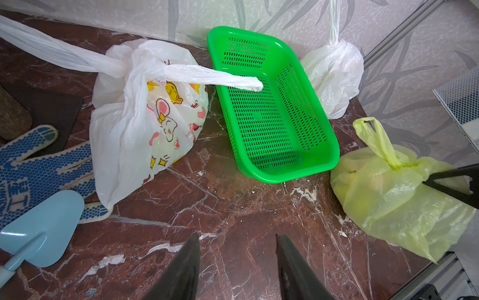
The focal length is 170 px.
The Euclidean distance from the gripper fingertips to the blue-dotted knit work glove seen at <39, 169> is 34 cm.
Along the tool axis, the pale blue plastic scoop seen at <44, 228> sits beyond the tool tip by 10 cm.
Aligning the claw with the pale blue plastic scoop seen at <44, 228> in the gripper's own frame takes 26 cm left and 10 cm down.
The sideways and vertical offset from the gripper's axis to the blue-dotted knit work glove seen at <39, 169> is 30 cm left and 5 cm down.
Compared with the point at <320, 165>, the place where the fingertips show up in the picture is lower.
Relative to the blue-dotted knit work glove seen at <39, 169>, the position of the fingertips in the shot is lower.
